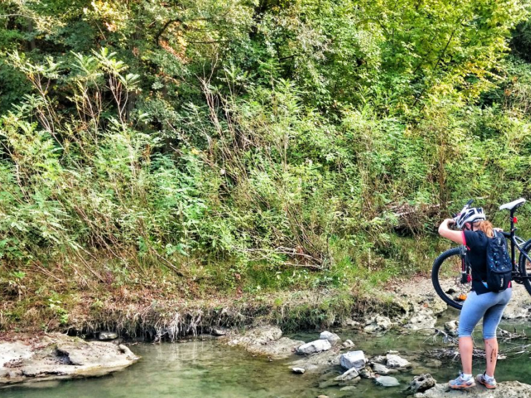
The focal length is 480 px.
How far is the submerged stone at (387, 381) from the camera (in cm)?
594.1
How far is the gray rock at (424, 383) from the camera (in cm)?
563.7
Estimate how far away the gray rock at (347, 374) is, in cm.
613.7
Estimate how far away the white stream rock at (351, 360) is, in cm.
641.4
